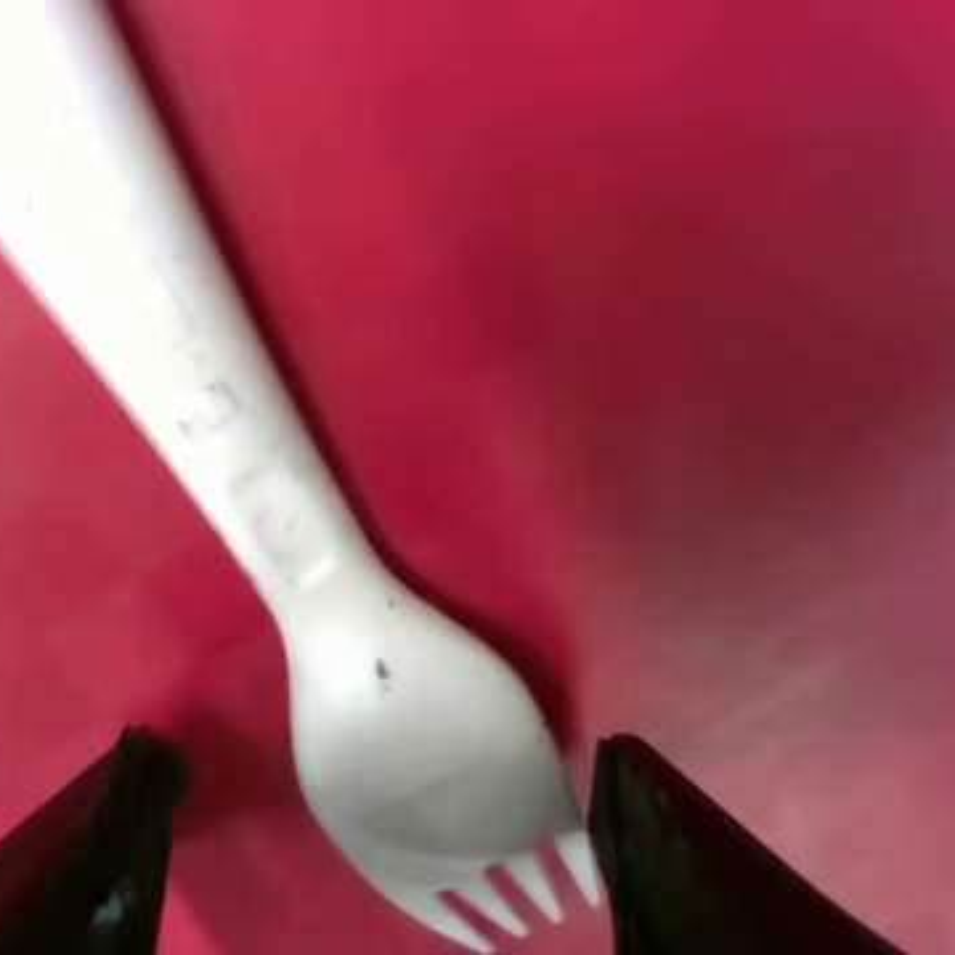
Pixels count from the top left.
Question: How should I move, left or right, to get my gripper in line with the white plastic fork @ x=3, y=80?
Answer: Left

